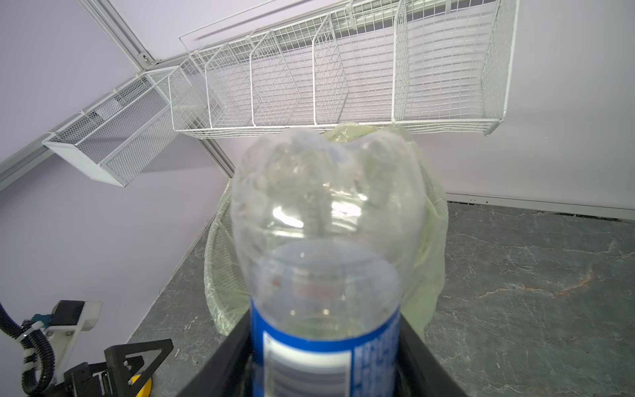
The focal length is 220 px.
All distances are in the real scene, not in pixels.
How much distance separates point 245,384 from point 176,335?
60.9 cm

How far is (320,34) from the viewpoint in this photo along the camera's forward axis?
37.1 cm

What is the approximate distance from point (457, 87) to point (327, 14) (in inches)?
9.36

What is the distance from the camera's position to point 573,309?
344 mm

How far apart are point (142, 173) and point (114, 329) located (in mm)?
376

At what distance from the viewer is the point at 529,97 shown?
0.357m

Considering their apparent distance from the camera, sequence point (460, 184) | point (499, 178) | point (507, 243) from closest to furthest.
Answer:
point (507, 243) < point (499, 178) < point (460, 184)

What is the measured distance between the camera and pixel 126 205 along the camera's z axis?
0.581 metres

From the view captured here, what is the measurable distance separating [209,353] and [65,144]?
1.511ft

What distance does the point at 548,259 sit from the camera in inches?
15.43

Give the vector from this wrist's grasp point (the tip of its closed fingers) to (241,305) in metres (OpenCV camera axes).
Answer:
(-0.079, 0.057, 0.131)

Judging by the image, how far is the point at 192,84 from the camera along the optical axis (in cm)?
55.3

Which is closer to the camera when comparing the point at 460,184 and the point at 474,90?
the point at 474,90

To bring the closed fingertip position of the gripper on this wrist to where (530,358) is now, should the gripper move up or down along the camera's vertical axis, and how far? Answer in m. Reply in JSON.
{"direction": "down", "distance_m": 0.180}

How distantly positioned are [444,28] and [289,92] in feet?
1.012

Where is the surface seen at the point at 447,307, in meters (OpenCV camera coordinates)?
(0.225, 0.193, 0.395)

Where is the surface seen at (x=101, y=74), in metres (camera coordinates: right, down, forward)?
(-0.515, -0.256, 0.522)

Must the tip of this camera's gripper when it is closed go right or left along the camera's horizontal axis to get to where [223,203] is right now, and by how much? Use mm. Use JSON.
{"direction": "left", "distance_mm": 133}

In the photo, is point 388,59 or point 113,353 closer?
point 113,353

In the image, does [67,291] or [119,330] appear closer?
[67,291]

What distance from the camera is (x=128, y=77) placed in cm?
56.4

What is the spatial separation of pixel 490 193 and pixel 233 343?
1.961ft

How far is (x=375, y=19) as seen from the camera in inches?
12.70

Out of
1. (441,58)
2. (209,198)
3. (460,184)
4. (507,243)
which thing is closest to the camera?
(441,58)

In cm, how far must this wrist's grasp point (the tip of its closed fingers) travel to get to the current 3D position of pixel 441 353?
38.4

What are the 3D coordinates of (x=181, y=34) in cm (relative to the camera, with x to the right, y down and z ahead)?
(-31.1, -32.6, 49.6)

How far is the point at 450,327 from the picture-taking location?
377 millimetres
